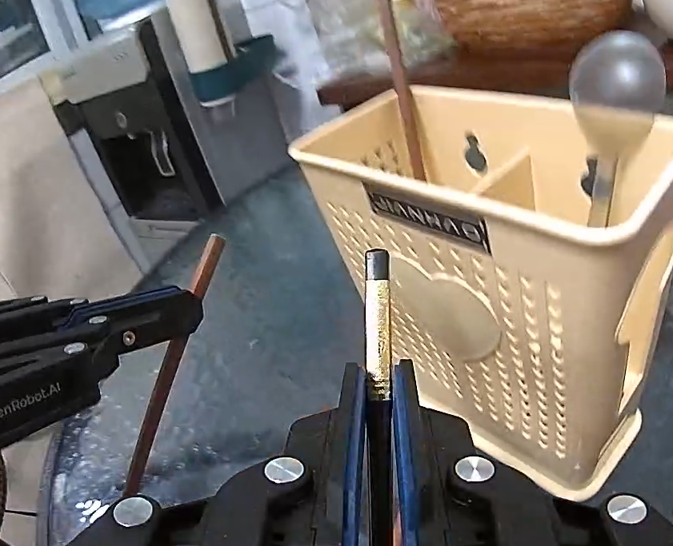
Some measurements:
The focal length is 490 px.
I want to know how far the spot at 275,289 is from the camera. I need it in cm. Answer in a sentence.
The spot at 275,289 lies at roughly 40.5 centimetres from the camera.

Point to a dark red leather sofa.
I'd need a view that shows the dark red leather sofa, and this one doesn't.

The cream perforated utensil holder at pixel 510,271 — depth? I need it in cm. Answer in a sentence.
In this image, the depth of the cream perforated utensil holder at pixel 510,271 is roughly 13.0 centimetres.

